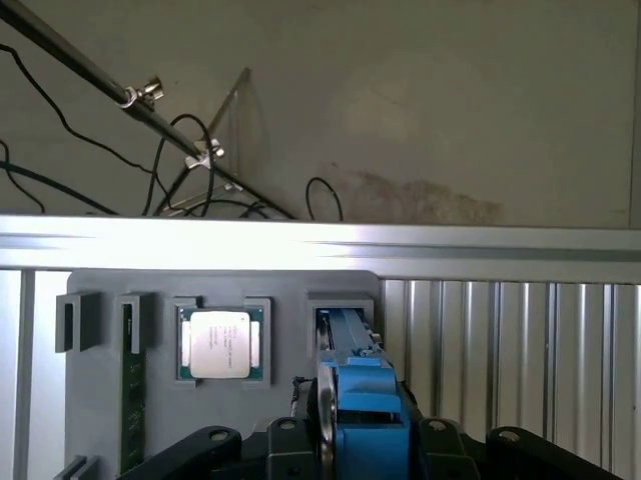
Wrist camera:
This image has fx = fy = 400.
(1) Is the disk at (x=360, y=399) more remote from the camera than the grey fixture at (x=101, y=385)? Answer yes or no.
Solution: No.
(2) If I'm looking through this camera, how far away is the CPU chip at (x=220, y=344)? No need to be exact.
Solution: 25 centimeters.
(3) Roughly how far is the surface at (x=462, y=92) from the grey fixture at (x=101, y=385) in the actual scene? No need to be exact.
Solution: 118 centimeters.
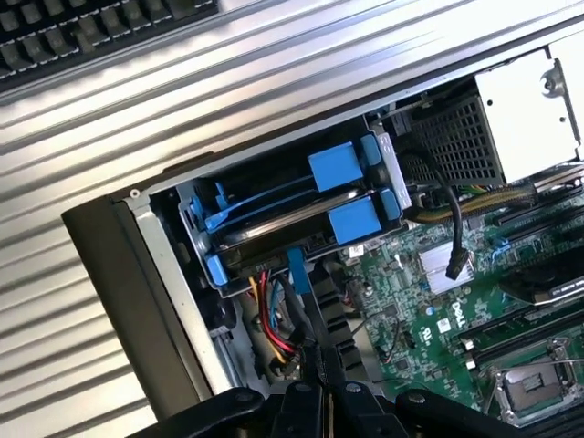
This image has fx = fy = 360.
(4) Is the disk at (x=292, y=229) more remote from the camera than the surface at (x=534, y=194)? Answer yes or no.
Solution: No.
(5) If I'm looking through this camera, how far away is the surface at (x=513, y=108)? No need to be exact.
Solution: 20 centimeters.
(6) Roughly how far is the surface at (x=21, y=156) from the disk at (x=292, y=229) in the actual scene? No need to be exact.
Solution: 30 centimeters.
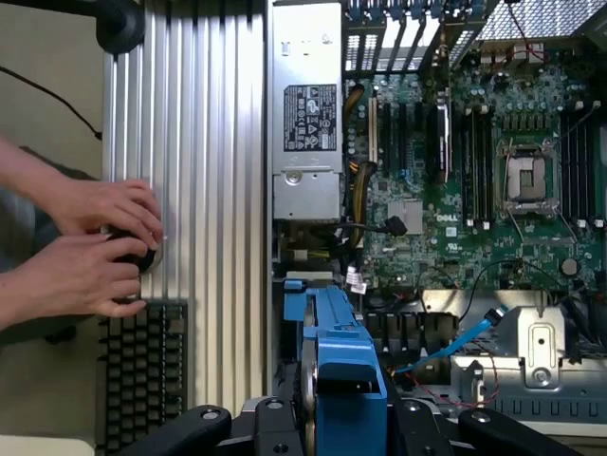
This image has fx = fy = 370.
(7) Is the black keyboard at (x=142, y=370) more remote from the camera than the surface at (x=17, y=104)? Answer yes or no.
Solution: No.
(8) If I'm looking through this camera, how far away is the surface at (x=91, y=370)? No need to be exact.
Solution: 136 centimeters.
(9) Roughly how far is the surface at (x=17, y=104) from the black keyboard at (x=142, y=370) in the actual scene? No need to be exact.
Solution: 145 centimeters.
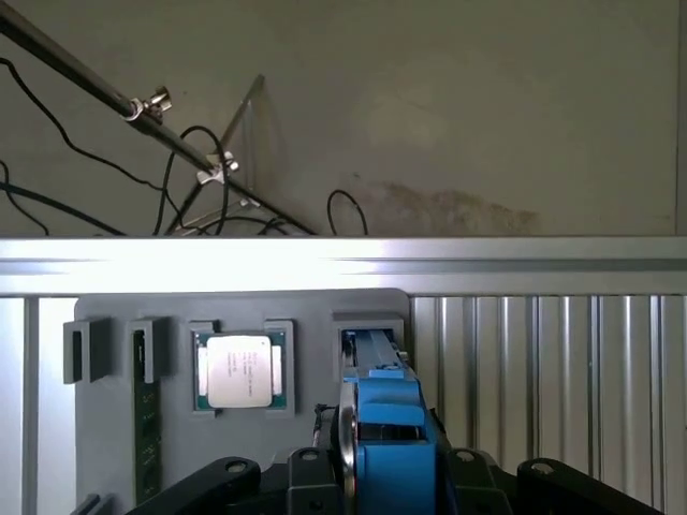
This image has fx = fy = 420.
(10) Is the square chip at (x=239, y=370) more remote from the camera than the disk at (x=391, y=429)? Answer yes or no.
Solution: Yes.
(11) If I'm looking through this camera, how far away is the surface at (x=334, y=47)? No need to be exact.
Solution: 113 centimeters.
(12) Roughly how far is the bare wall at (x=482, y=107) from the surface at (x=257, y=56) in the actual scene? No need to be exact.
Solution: 62 centimeters.
